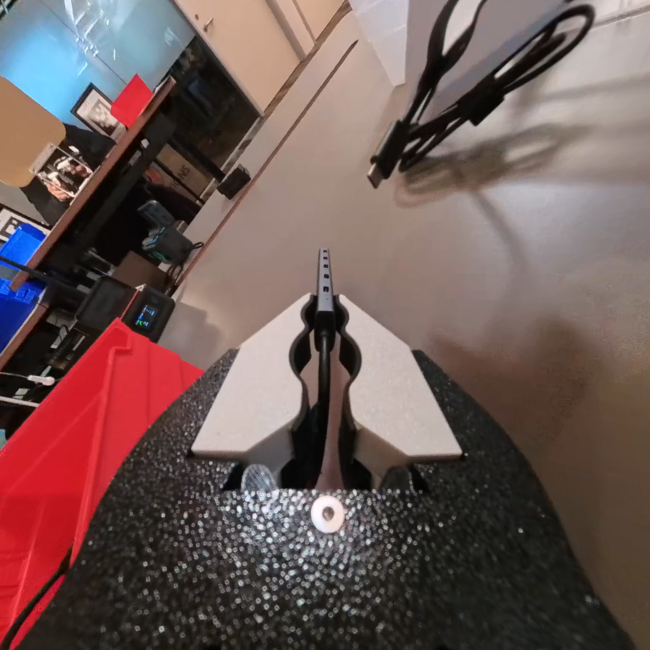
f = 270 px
Depth comparison of the spot at x=80, y=17 and the spot at x=503, y=408: the farther is the spot at x=80, y=17.
From the lens, the spot at x=433, y=288 is about 17.8 centimeters away.
The depth of the spot at x=460, y=347 is 15.1 centimeters.
